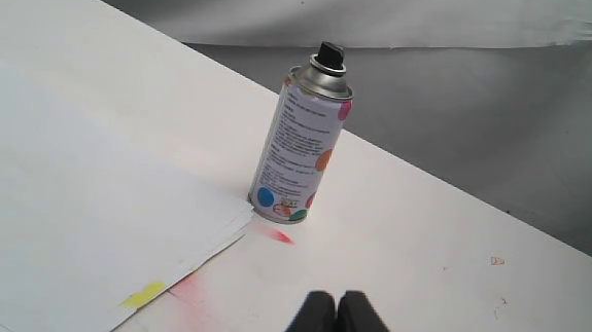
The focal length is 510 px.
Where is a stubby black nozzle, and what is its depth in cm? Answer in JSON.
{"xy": [331, 53], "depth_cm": 32.8}
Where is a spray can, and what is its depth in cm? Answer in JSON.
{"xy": [314, 105], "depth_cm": 33.4}
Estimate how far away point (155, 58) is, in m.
0.695
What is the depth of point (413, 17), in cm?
89.3
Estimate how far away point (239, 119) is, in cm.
62.7
